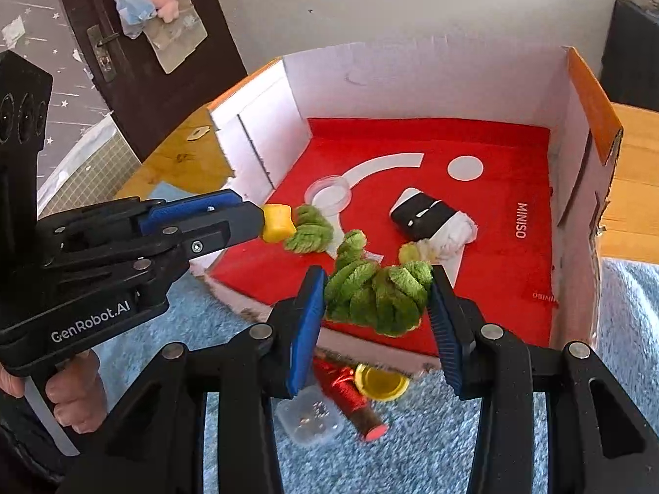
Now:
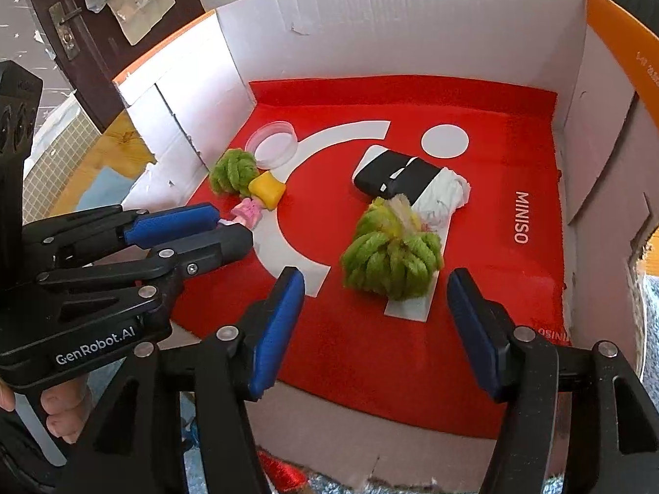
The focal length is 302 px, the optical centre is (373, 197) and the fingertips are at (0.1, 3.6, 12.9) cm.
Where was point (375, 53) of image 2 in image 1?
[412, 100]
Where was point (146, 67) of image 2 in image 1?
[232, 100]
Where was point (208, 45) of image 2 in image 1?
[276, 86]
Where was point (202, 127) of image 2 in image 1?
[271, 152]
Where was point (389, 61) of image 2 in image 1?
[423, 107]
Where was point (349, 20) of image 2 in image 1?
[391, 73]
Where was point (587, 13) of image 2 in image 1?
[568, 66]
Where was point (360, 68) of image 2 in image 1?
[399, 111]
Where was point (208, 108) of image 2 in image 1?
[275, 137]
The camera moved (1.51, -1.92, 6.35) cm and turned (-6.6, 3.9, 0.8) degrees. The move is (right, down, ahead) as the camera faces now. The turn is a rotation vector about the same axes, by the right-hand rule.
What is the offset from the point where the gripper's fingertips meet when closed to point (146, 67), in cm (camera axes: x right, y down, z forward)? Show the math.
In image 1: (232, 100)
Lens distortion: too large to triangulate
Depth by eye ≈ 14.9 cm
Right of the camera ≈ -15.5 cm
Down from the camera ≈ -8.9 cm
From the fingertips = (right, down, depth) - fingertips = (-15.5, -8.9, 14.9) - (0.1, 3.6, 12.9) = (-15.6, -12.5, 2.0) cm
Between the fingers? no
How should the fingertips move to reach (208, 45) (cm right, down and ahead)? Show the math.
In image 1: (276, 86)
Lens distortion: too large to triangulate
Depth by eye ≈ 19.9 cm
Right of the camera ≈ -13.7 cm
Down from the camera ≈ -12.6 cm
From the fingertips = (right, down, depth) - fingertips = (-13.7, -12.6, 19.9) - (0.1, 3.6, 12.9) = (-13.8, -16.2, 7.0) cm
Between the fingers? no
